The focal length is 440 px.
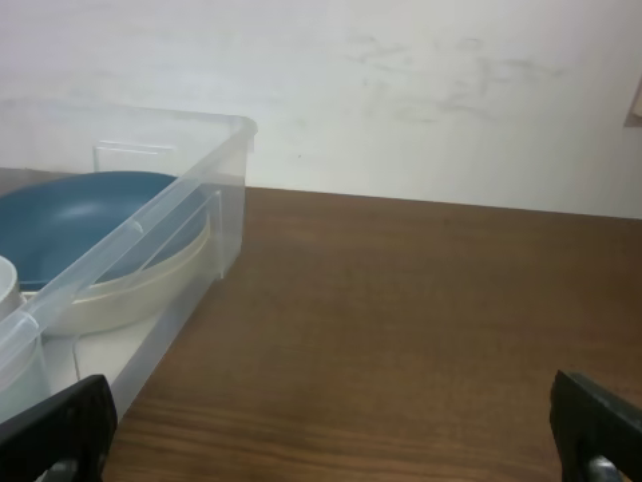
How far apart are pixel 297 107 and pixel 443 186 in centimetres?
22.9

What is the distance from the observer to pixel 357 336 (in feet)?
1.20

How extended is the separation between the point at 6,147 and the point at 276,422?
39.3 centimetres

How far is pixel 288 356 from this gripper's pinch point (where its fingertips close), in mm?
254

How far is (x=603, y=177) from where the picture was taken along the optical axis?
1.890 ft

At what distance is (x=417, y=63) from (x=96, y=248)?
0.45 metres

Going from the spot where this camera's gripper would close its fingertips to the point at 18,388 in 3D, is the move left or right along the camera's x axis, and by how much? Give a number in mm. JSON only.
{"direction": "left", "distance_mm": 125}

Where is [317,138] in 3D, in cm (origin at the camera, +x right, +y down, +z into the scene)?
(-0.4, -13.9, 59.2)

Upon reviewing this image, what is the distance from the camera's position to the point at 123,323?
29.0 centimetres

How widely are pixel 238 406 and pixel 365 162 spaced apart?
0.39 m

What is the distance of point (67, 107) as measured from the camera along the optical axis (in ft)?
1.49

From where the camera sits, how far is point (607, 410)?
0.07m

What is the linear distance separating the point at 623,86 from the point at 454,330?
1.281ft

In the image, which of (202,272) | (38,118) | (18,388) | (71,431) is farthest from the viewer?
(38,118)

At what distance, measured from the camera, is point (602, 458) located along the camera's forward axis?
0.07 meters

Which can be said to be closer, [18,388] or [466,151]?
[18,388]

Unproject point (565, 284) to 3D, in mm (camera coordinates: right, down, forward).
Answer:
(255, 45, 449)

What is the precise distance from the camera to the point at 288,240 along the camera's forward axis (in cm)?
50.3

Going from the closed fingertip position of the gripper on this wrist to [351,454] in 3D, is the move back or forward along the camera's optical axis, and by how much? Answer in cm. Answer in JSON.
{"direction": "forward", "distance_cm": 17.5}

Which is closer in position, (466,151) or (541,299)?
(541,299)

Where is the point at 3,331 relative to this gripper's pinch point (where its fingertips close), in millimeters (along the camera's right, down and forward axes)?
(-117, -1, 63)

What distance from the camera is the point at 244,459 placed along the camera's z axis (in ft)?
0.87

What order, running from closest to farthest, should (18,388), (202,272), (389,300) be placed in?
(18,388) → (202,272) → (389,300)

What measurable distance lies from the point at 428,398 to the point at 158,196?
23.0 cm

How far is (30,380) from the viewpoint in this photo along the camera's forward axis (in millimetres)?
184

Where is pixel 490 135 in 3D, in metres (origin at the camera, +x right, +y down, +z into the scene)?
(0.222, -0.138, 0.566)
